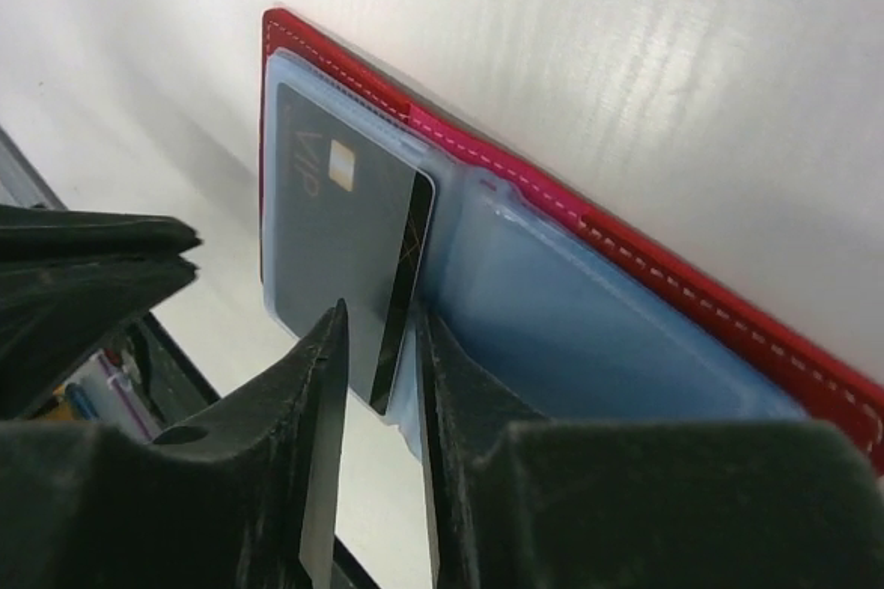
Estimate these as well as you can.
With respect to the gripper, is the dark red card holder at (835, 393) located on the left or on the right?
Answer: right
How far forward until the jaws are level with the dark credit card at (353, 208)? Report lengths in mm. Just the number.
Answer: 20
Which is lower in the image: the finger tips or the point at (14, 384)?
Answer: the point at (14, 384)
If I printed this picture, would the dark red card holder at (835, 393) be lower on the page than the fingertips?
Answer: yes
